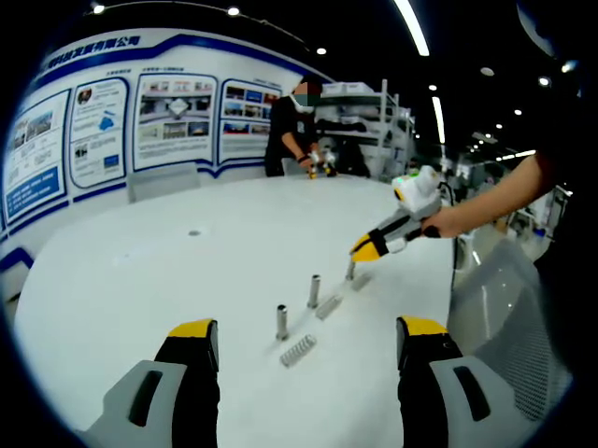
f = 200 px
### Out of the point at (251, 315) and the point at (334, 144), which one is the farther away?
The point at (334, 144).

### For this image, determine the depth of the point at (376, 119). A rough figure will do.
292 centimetres.

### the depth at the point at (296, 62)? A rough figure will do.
233 centimetres.

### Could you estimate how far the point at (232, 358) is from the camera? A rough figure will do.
19 centimetres.

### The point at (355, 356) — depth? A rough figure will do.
21 centimetres.

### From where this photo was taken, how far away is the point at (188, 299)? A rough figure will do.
27 centimetres.

